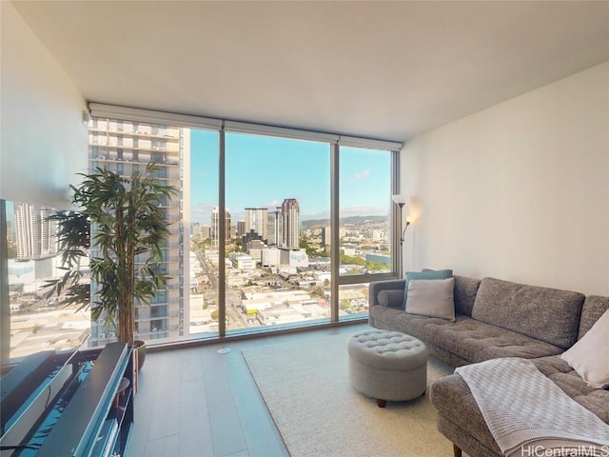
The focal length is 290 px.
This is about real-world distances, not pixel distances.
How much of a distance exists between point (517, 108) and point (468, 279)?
1828 millimetres

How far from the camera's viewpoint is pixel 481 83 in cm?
264

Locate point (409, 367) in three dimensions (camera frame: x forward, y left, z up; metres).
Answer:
(2.13, -0.77, -1.02)

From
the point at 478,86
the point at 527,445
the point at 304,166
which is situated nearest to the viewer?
the point at 527,445

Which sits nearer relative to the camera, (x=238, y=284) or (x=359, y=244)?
(x=238, y=284)

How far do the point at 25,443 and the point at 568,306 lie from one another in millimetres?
3348

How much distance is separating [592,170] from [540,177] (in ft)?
1.24

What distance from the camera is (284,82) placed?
2.60 metres

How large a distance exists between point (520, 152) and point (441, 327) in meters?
1.92

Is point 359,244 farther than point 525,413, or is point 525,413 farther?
point 359,244

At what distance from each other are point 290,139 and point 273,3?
2191 mm

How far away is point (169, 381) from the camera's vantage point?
256 cm

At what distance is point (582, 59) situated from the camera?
227cm

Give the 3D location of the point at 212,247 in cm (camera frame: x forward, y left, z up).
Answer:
(356, 113, -23)

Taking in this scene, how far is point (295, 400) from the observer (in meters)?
2.24

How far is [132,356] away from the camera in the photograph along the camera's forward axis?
211 cm

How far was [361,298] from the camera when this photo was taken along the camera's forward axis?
4359 millimetres

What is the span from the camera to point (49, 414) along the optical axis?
1.30 m

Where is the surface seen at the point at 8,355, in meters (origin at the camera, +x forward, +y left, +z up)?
(1.13, 1.16, -0.50)

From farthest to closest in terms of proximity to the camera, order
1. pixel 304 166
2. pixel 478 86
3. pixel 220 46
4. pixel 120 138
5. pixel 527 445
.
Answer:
pixel 304 166
pixel 120 138
pixel 478 86
pixel 220 46
pixel 527 445

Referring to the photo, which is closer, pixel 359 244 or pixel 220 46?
pixel 220 46

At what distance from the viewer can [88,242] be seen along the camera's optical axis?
2090 mm

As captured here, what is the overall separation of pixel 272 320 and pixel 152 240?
1.92 metres
